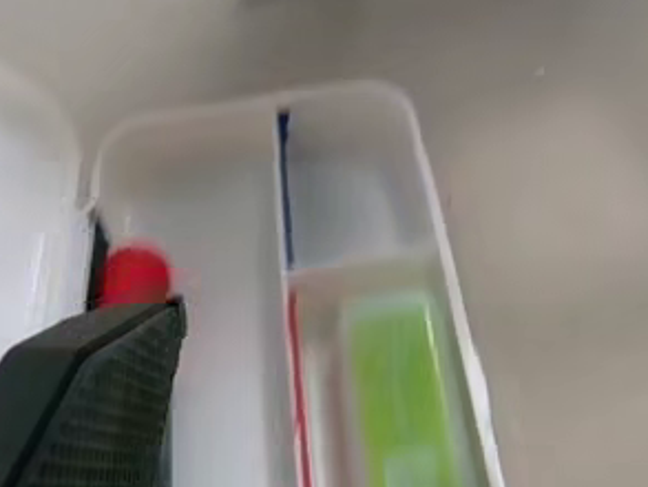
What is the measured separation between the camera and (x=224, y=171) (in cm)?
24.0

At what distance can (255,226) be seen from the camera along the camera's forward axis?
227 millimetres

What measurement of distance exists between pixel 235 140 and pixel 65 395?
0.179 meters

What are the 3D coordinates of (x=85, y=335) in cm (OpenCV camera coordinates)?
(-2.2, 0.9, 8.5)

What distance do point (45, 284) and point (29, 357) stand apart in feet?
0.441

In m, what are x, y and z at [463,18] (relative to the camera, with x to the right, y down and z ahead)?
(0.045, -0.072, 0.278)

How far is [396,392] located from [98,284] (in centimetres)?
7.8

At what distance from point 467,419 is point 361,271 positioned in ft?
0.144

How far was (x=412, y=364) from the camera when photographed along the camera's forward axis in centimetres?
18.9

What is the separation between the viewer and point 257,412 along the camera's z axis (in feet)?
0.643

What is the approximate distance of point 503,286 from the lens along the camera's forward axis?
209 millimetres

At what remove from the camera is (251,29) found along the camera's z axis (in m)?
0.286

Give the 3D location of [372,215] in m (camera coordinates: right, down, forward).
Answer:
(0.013, -0.007, 0.222)

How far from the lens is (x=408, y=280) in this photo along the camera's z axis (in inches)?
8.10

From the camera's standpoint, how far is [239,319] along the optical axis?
21.1cm

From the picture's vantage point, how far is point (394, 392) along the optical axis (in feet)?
0.610

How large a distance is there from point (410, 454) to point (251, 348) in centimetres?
4.9
